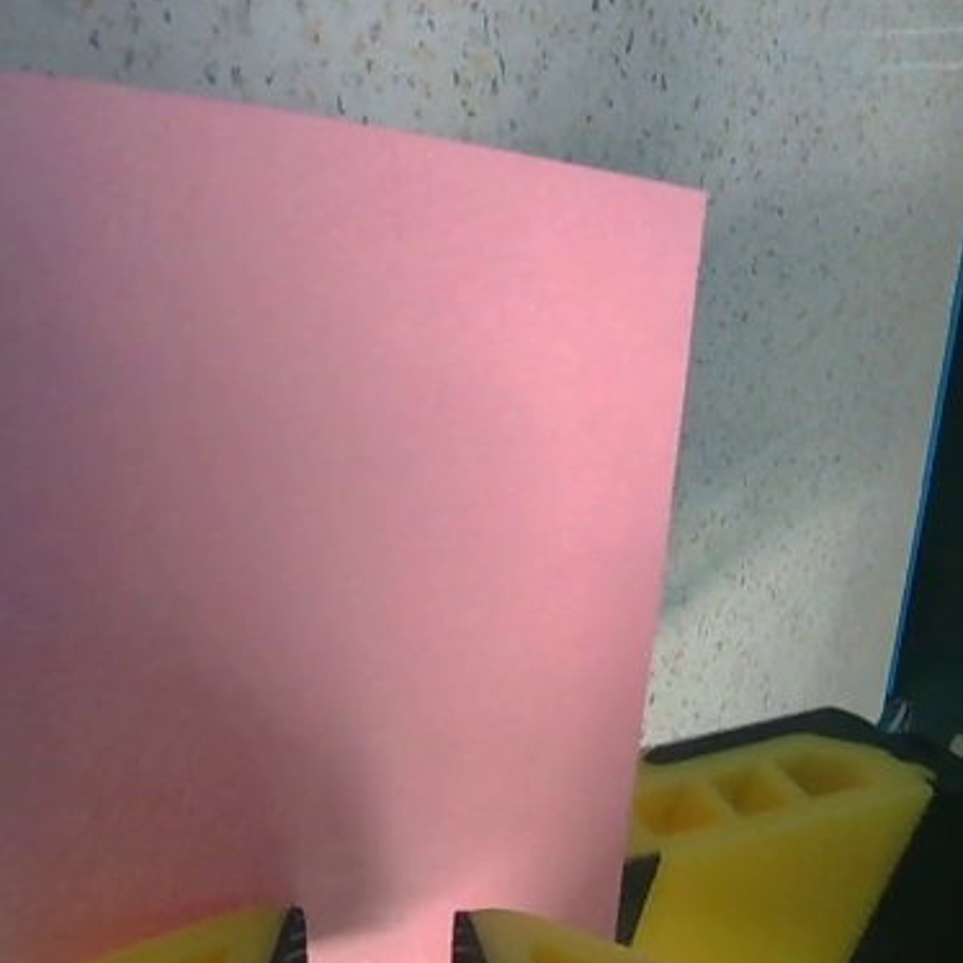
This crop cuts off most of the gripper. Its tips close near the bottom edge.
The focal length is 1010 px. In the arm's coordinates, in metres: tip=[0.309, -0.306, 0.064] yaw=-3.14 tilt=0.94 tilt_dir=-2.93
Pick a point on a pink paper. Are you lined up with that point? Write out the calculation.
Pink paper: pixel (248, 433)
Where the gripper would land if lowered straight down: (325, 930)
Offset right in the picture ≈ -0.004 m
Offset up in the picture ≈ 0.048 m
Picture right, in the arm's axes = (cos(yaw), sin(yaw)) = (cos(-3.14), sin(-3.14)) = (-1.000, -0.002)
Picture up, in the arm's axes = (-sin(yaw), cos(yaw)) = (0.002, -1.000)
Move = offset right × picture right + offset up × picture up = -0.004 × (-1.000, -0.002) + 0.048 × (0.002, -1.000) = (0.004, -0.048) m
Target = tip + move = (0.309, -0.306) + (0.004, -0.048) = (0.313, -0.354) m
Length of the move = √(0.004² + (-0.048)²) = 0.048 m
Lined up (within 0.02 m)? 0.048 ≥ 0.02, so no
